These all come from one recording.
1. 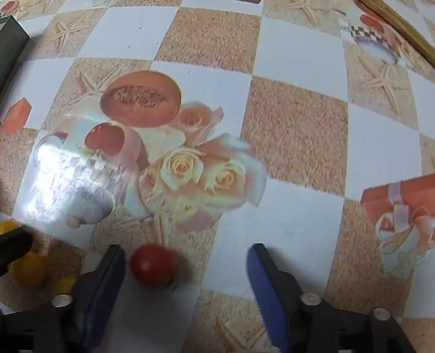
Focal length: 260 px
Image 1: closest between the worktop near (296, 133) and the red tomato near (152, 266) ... The red tomato
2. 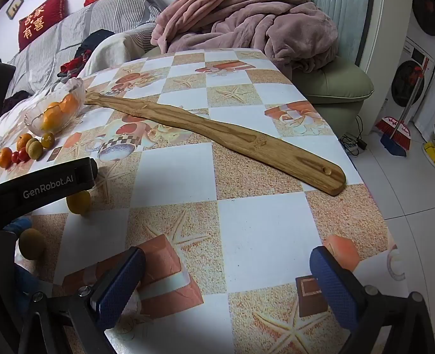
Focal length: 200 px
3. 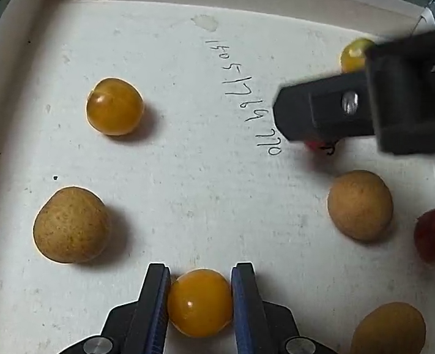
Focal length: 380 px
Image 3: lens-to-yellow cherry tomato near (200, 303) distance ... 0.108 meters
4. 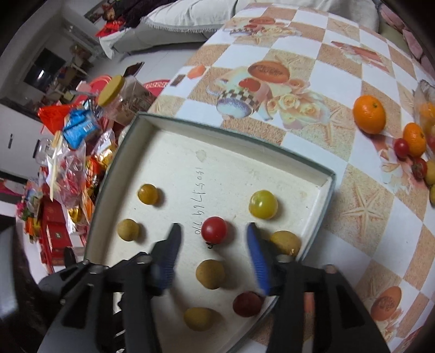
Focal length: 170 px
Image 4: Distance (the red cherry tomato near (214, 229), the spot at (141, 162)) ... 0.131 meters
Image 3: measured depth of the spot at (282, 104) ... 0.118 meters
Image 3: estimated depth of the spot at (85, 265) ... 0.127 meters
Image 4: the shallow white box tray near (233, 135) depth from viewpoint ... 0.125 meters
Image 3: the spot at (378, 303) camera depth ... 0.133 meters
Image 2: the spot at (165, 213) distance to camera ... 0.131 meters
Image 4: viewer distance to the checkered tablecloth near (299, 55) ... 0.148 meters
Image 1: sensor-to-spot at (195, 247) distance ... 0.126 meters
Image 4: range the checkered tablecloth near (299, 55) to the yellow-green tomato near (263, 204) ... 0.205 meters
